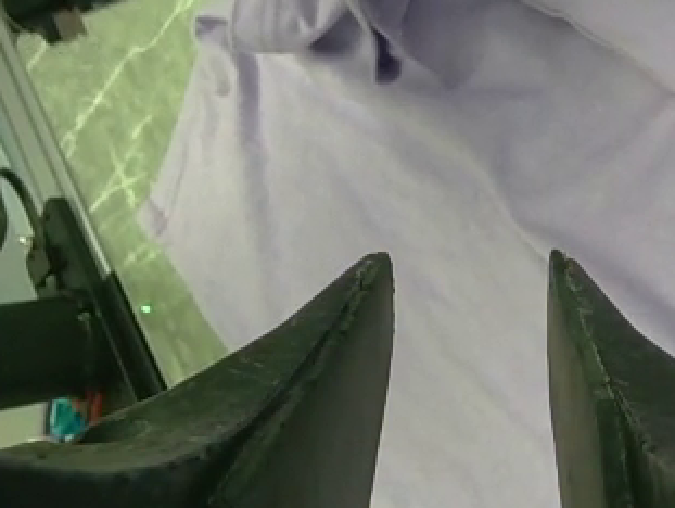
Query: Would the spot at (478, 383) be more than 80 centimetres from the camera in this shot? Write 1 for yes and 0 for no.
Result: 0
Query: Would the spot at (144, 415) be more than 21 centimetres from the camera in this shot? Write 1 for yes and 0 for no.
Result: 0
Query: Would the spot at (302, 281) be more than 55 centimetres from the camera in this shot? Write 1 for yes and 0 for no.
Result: 0
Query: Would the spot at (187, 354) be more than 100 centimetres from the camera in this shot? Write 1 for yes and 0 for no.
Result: 0
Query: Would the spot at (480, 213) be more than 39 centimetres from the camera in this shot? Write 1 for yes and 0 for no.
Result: 0
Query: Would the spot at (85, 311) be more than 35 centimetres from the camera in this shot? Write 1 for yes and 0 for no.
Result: 1
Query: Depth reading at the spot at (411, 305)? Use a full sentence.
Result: From the viewpoint of this photo, the spot at (411, 305) is 34.5 centimetres away.
